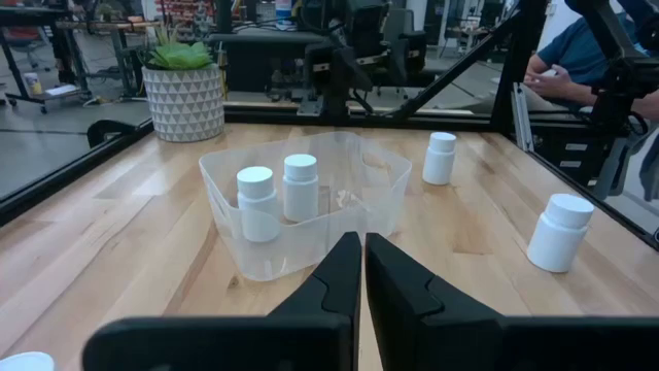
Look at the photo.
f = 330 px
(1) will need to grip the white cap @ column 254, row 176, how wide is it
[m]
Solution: About 0.033m.
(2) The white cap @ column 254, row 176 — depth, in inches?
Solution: About 12.7in.
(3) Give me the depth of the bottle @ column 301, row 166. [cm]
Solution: About 35.9cm.
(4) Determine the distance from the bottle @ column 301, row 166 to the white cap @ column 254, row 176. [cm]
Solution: About 5.6cm.
